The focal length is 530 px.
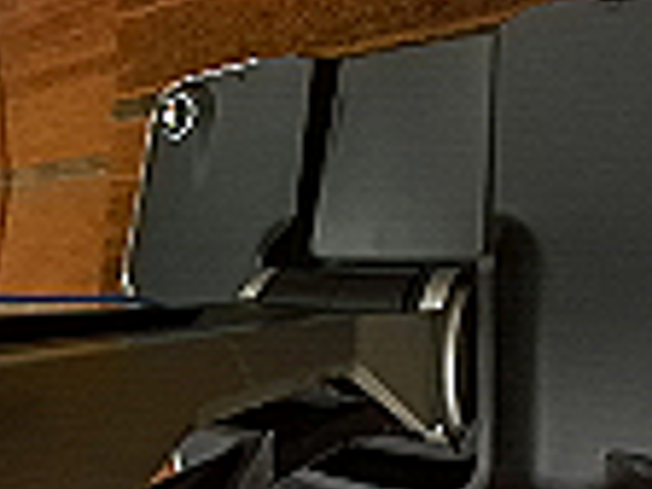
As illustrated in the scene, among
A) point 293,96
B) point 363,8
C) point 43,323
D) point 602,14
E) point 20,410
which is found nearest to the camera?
point 20,410

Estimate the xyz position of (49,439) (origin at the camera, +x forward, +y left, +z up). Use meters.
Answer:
(0.137, 0.069, -0.049)

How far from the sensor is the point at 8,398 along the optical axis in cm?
13.0

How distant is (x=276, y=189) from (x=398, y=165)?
0.124 meters

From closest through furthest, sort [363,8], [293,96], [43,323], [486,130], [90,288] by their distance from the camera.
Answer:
1. [43,323]
2. [486,130]
3. [293,96]
4. [363,8]
5. [90,288]

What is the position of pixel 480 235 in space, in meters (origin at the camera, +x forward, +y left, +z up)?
(0.444, -0.133, 0.008)

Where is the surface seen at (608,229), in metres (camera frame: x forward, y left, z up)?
(0.377, -0.209, 0.011)

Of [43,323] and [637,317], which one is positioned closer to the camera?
[43,323]

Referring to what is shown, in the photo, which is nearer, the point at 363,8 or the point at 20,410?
the point at 20,410

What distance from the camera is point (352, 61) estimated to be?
57.4cm

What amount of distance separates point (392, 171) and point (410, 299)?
0.197 metres

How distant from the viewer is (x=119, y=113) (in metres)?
1.064

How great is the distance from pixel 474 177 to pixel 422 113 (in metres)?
0.094

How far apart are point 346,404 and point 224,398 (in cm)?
13.1

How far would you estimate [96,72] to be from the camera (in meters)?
1.125

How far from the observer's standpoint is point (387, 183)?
1.679 ft

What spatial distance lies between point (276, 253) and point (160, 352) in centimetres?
35.3

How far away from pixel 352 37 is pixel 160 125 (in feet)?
1.058

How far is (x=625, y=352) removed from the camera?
0.360 m

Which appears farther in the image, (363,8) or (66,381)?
(363,8)

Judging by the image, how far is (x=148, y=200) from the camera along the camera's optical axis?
2.070 feet

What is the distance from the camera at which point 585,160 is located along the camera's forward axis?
1.287ft

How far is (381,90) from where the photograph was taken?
54.6 centimetres
